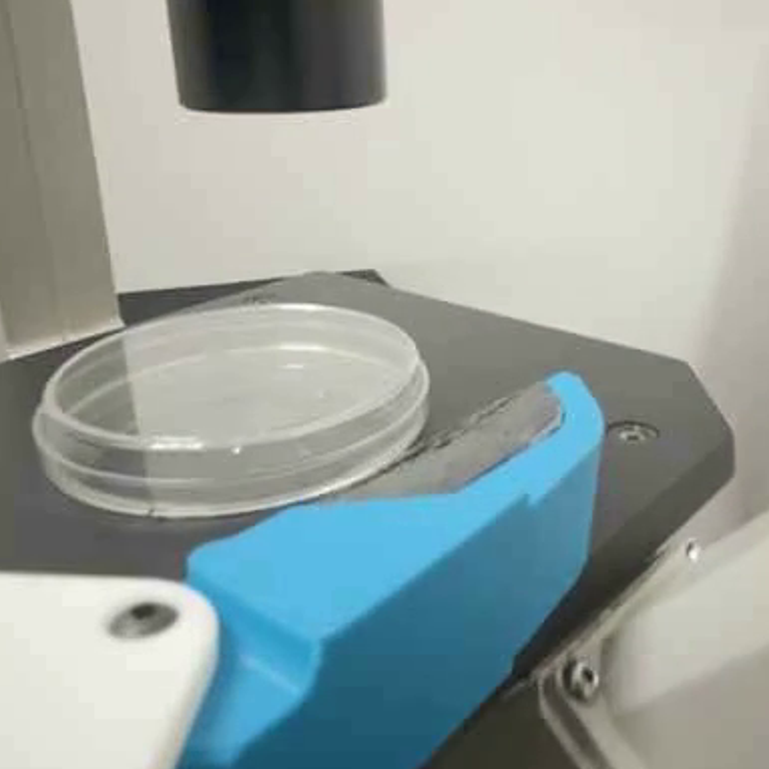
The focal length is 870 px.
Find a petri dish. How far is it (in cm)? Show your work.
Position in the image: (255, 406)
Edge pixels: (35, 437), (427, 384)
Span in the image = √((427 − 35)² + (437 − 384)²) = 396 px
Actual span ≈ 8.6 cm
Distance from the camera = focal length × actual span ÷ span in the image = 870 × 8.6 ÷ 396 = 18.9 cm
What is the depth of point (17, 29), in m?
0.267
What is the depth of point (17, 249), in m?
0.272
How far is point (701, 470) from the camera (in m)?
0.179
